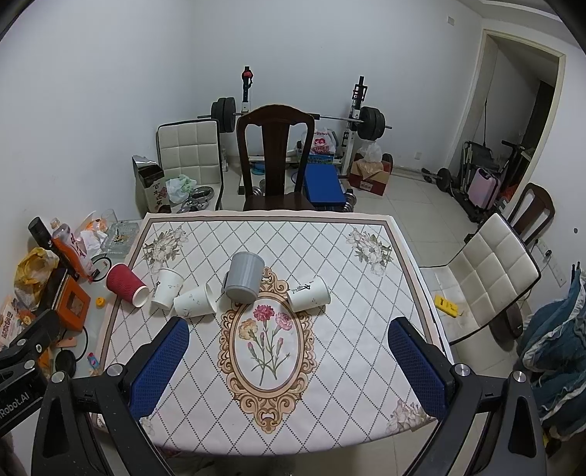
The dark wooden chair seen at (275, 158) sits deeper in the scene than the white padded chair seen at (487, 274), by 18 inches.
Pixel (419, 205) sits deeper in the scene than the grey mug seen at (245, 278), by 67 inches.
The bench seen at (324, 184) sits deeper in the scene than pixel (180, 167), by 19 inches.
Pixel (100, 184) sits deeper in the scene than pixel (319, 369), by 11 inches.
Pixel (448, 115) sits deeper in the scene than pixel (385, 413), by 67 inches.
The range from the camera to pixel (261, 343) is 19 inches.
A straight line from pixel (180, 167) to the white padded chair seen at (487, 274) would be 70 inches long.
